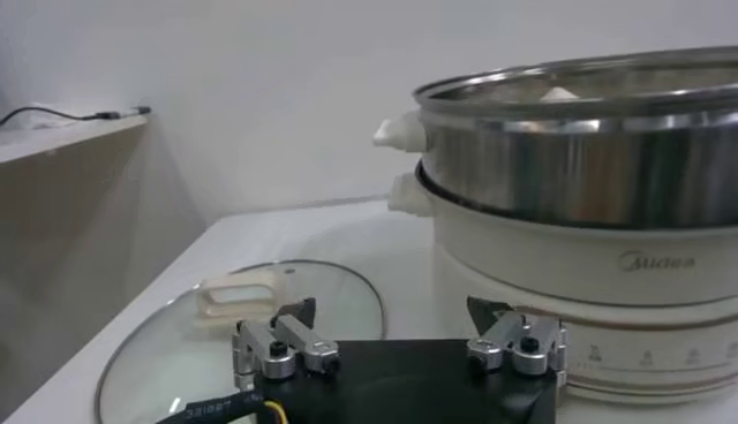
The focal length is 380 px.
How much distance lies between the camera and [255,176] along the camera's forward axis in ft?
2.357

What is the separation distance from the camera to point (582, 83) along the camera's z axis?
411 mm

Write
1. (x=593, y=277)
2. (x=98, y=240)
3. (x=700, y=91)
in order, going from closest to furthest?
(x=700, y=91) < (x=593, y=277) < (x=98, y=240)

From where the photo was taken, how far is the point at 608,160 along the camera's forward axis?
202 millimetres

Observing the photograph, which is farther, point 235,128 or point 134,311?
point 235,128

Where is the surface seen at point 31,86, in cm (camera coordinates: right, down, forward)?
(-61.0, -23.0, 67.2)

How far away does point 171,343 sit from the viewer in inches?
16.00

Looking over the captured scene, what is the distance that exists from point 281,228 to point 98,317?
1.853ft

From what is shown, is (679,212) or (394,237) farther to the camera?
(394,237)

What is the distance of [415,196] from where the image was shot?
0.338 meters

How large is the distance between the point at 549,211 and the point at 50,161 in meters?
0.883

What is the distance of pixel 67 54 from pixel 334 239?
56.6cm

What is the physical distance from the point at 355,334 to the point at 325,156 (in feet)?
1.289

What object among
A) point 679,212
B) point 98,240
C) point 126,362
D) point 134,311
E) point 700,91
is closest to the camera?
point 700,91

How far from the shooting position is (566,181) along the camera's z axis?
21.5 cm

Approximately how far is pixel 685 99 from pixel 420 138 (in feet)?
0.557

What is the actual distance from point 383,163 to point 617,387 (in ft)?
1.674

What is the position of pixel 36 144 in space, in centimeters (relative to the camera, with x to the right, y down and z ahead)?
(-44.4, -9.4, 49.5)

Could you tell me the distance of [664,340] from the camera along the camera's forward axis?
0.778 feet

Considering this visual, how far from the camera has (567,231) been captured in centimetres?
22.2

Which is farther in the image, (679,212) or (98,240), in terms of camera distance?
(98,240)

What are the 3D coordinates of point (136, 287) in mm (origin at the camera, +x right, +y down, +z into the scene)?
(-521, 159, 830)

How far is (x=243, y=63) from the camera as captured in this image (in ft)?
2.094
